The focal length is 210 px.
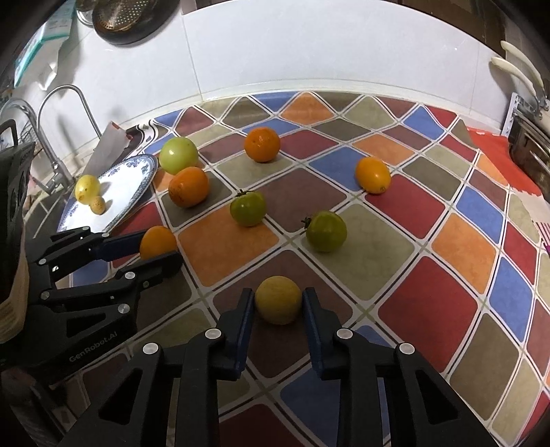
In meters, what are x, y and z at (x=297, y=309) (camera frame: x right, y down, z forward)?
(0.011, 0.039, 0.109)

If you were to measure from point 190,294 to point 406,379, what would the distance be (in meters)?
0.141

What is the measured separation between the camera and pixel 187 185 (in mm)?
177

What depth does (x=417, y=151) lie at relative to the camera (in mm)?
231

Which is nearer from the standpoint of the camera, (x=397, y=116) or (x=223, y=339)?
(x=223, y=339)

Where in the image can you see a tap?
[72, 87]

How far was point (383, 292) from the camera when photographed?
0.127 m

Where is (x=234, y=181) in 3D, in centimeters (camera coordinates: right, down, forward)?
(-4.6, -6.0, 21.8)

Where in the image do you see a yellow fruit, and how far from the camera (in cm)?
(277, 300), 10.7 cm

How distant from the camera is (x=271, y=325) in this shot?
123 millimetres

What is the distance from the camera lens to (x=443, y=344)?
95 mm

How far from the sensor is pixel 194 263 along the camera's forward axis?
157 mm

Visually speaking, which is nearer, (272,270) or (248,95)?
(272,270)

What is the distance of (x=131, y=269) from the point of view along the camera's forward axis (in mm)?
110

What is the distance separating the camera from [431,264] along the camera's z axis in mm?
132

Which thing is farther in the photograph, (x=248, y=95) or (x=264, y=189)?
(x=248, y=95)

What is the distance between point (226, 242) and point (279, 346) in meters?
0.092

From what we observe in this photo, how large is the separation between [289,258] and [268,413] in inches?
4.18

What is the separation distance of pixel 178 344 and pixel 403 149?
1.069ft
